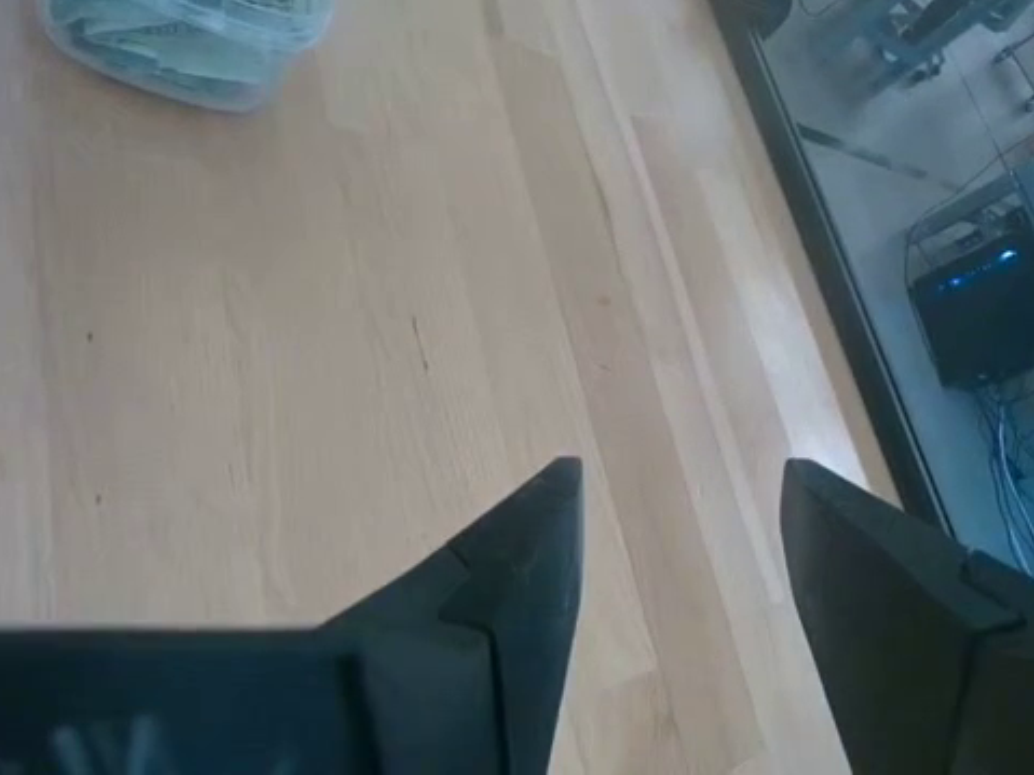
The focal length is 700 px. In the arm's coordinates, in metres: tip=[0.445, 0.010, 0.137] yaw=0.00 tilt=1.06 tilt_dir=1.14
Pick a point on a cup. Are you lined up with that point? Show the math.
Cup: pixel (191, 42)
Spot straight below the gripper: (343, 650)
Offset right in the image ~ -0.097 m
Offset up in the image ~ 0.161 m
Image right, in the arm's axes = (cos(yaw), sin(yaw)) = (cos(0.00), sin(0.00)) = (1.000, 0.000)
Image up, in the arm's axes = (-sin(yaw), cos(yaw)) = (0.000, 1.000)
Move = offset right * image right + offset up * image up = -0.097 * (1.000, 0.000) + 0.161 * (0.000, 1.000) = (-0.097, 0.161) m
New position = tip + move = (0.445, 0.010) + (-0.097, 0.161) = (0.348, 0.171) m
Distance to move = sqrt((-0.097)**2 + 0.161**2) = 0.188 m
Lined up (within 0.02 m)? 0.188 >= 0.02, so no
